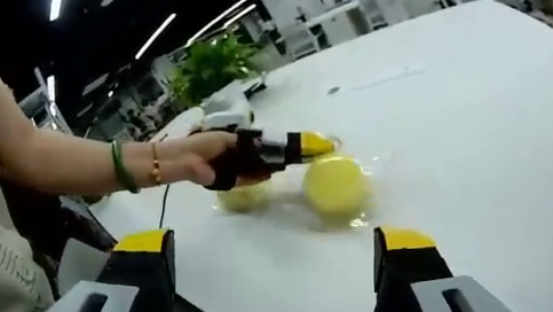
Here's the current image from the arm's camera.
* **the yellow silicone block at (x=336, y=184) width, estimated:** 0.087 meters
* **range to the yellow silicone block at (x=336, y=184):** 0.289 meters
* **spatial distance the yellow silicone block at (x=336, y=184) to the potted plant at (x=216, y=61):** 0.697 meters
